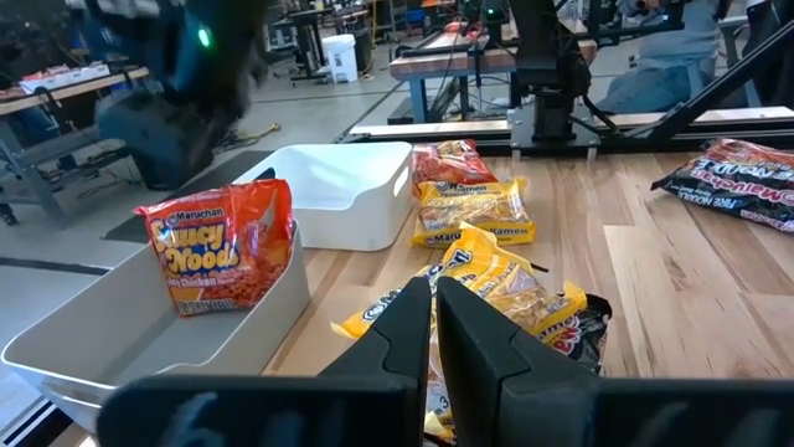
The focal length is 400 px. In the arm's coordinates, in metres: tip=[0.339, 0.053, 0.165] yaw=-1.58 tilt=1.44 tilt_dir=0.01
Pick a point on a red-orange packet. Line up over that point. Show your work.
Red-orange packet: at (220, 243)
Where the gripper would land: below the image
Gap right in the image ≈ -0.186 m
Gap up in the image ≈ 0.221 m
Image right, in the arm's axes = (cos(yaw), sin(yaw)) = (cos(-1.58), sin(-1.58)) = (-0.009, -1.000)
Image up, in the arm's axes = (-sin(yaw), cos(yaw)) = (1.000, -0.009)
Move = gap right · image right + gap up · image up = -0.186 · (-0.009, -1.000) + 0.221 · (1.000, -0.009) = (0.223, 0.184) m
Goal = tip + move = (0.339, 0.053) + (0.223, 0.184) = (0.562, 0.237) m
Distance to move = √(0.223² + 0.184²) = 0.289 m
Already lined up (within 0.02 m)? 0.289 ≥ 0.02, so no
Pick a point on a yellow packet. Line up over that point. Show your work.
Yellow packet: at (496, 279)
Where the gripper would land: below the image
Gap right in the image ≈ 0.041 m
Gap up in the image ≈ 0.136 m
Image right, in the arm's axes = (cos(yaw), sin(yaw)) = (cos(-1.58), sin(-1.58)) = (-0.009, -1.000)
Image up, in the arm's axes = (-sin(yaw), cos(yaw)) = (1.000, -0.009)
Move = gap right · image right + gap up · image up = 0.041 · (-0.009, -1.000) + 0.136 · (1.000, -0.009) = (0.136, -0.042) m
Goal = tip + move = (0.339, 0.053) + (0.136, -0.042) = (0.475, 0.011) m
Distance to move = √(0.136² + (-0.042)²) = 0.142 m
Already lined up (within 0.02 m)? 0.142 ≥ 0.02, so no
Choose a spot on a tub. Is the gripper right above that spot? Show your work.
Tub: at (113, 334)
Where the gripper would land: below the image
Gap right in the image ≈ -0.275 m
Gap up in the image ≈ 0.166 m
Image right, in the arm's axes = (cos(yaw), sin(yaw)) = (cos(-1.58), sin(-1.58)) = (-0.009, -1.000)
Image up, in the arm's axes = (-sin(yaw), cos(yaw)) = (1.000, -0.009)
Move = gap right · image right + gap up · image up = -0.275 · (-0.009, -1.000) + 0.166 · (1.000, -0.009) = (0.168, 0.274) m
Goal = tip + move = (0.339, 0.053) + (0.168, 0.274) = (0.507, 0.327) m
Distance to move = √(0.168² + 0.274²) = 0.321 m
Lined up (within 0.02 m)? 0.321 ≥ 0.02, so no
